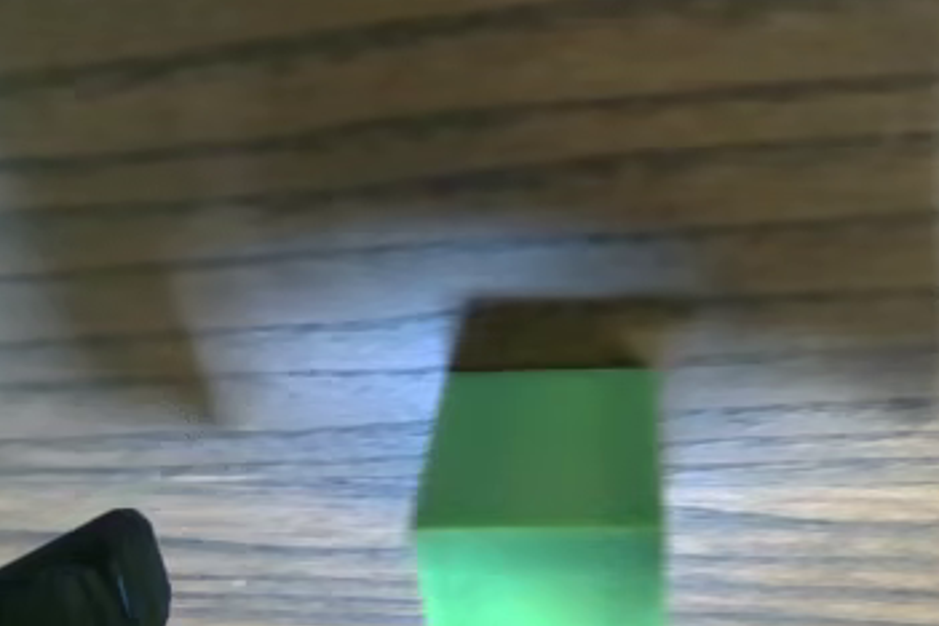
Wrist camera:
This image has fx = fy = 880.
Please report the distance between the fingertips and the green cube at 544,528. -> 0.6 inches
